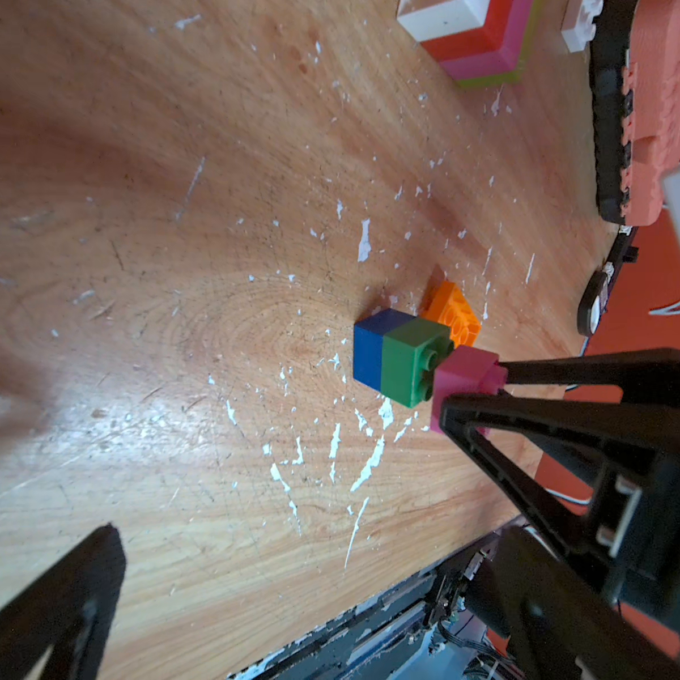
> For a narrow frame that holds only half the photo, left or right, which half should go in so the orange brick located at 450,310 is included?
right
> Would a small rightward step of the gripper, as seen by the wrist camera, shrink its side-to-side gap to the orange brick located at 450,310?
yes
